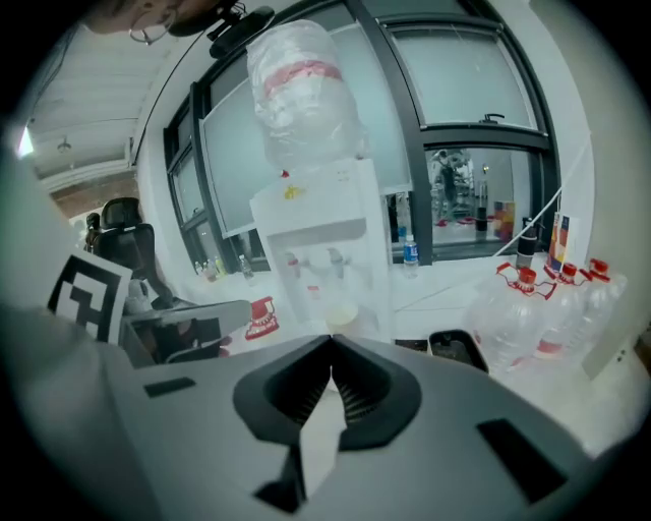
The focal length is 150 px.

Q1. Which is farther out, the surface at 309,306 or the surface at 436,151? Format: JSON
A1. {"result": "surface at 436,151"}

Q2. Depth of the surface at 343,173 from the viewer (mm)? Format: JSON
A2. {"result_mm": 236}

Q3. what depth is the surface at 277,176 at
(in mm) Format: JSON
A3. {"result_mm": 930}

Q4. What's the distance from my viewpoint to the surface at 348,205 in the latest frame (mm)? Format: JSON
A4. {"result_mm": 254}

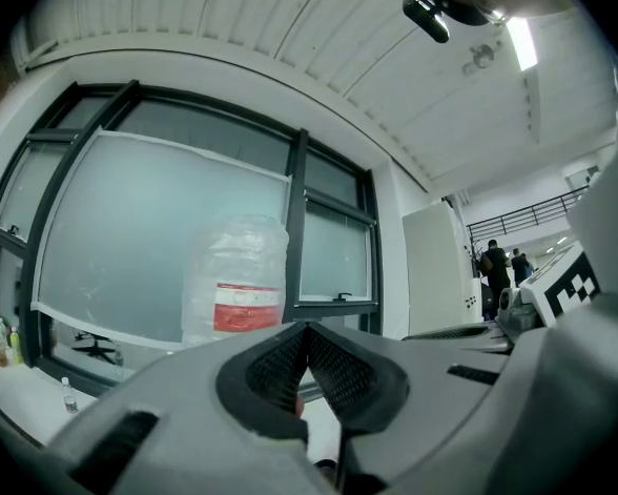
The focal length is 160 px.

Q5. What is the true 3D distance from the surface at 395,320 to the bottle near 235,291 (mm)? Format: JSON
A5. {"result_mm": 1329}

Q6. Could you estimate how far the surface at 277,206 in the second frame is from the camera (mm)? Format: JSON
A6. {"result_mm": 1065}

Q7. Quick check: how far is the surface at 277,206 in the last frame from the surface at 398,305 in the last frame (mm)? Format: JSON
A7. {"result_mm": 1226}

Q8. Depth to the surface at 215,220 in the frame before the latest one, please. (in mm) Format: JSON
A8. {"result_mm": 1223}

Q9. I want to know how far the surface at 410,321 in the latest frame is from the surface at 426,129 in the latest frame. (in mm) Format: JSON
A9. {"result_mm": 2015}

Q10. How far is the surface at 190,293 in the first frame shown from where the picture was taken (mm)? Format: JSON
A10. {"result_mm": 1220}

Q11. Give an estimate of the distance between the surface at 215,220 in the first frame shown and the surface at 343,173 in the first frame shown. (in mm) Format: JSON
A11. {"result_mm": 1488}

